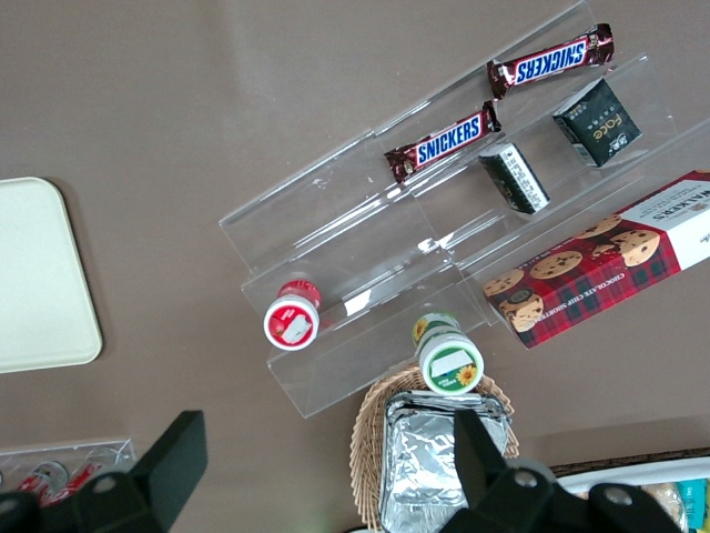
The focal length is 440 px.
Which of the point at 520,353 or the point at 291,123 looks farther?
the point at 520,353

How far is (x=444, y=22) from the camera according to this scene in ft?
1.691

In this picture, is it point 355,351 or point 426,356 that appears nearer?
point 426,356

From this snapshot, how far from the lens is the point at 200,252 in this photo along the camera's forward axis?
0.570m

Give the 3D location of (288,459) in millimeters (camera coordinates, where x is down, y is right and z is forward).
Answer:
(288, -107, 648)

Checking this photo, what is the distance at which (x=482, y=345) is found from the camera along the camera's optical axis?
607 millimetres

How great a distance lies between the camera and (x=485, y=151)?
1.589 feet

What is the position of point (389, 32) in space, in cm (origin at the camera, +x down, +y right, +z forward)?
(-26.9, 3.3, 51.6)

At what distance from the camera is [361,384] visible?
0.492 m

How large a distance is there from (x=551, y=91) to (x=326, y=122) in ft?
0.883

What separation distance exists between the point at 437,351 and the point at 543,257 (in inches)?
8.20

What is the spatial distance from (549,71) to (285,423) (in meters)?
0.563

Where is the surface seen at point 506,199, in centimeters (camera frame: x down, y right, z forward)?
(-7.5, 17.0, 51.9)

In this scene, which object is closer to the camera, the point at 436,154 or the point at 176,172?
the point at 436,154

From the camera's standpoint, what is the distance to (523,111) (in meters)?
0.528

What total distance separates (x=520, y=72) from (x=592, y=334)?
0.358m

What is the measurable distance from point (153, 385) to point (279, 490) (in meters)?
0.240

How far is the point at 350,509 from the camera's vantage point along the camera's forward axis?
0.668 m

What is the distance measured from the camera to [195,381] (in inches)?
24.25

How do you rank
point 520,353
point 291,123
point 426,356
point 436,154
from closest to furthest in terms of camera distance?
point 426,356 → point 436,154 → point 291,123 → point 520,353

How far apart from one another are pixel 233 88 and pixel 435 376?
405mm

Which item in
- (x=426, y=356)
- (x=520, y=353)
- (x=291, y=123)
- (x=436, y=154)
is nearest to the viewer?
(x=426, y=356)

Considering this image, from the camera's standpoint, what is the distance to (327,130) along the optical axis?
53.9 cm
